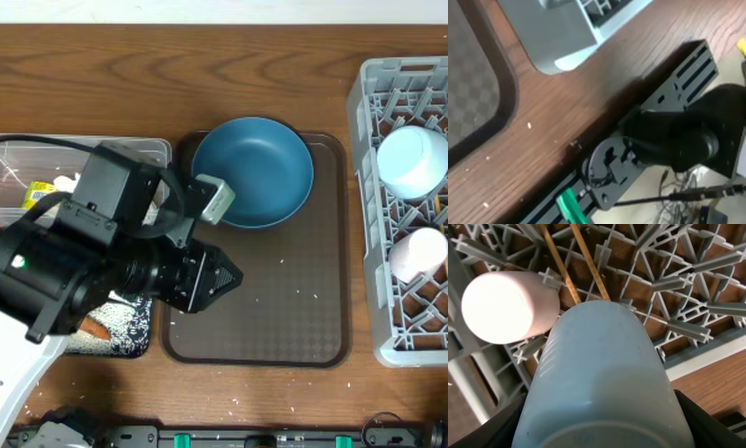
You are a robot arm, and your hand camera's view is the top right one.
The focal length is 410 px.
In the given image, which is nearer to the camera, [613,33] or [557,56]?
[557,56]

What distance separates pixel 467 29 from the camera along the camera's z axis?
0.384m

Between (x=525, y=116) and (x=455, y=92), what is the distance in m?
0.087

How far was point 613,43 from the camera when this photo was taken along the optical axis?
52.8cm

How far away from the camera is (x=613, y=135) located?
0.488m

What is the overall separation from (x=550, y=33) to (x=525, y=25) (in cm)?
3.0

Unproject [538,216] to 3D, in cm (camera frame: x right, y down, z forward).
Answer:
(-6.1, 10.8, 42.3)

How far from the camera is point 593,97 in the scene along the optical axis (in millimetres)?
504

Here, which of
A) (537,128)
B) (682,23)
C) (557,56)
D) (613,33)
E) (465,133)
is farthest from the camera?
(682,23)

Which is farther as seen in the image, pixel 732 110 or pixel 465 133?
pixel 732 110

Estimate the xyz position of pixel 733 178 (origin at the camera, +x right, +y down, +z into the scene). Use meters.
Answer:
(0.126, 0.063, 0.421)

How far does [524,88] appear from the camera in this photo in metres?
0.434

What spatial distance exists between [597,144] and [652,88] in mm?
133

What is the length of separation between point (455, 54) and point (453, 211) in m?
0.150

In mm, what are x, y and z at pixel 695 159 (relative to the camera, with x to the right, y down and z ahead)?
(94, 46, 428)

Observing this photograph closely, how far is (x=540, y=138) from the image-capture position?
1.468 ft

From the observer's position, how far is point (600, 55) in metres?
0.513

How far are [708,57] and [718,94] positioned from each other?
20.9 cm

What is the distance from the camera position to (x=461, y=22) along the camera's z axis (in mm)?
379

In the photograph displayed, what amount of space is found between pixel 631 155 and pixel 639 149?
1.5 centimetres

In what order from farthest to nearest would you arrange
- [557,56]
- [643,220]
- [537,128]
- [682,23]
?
[643,220], [682,23], [537,128], [557,56]

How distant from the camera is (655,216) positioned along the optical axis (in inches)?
76.38

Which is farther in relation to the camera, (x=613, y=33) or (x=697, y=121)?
(x=613, y=33)
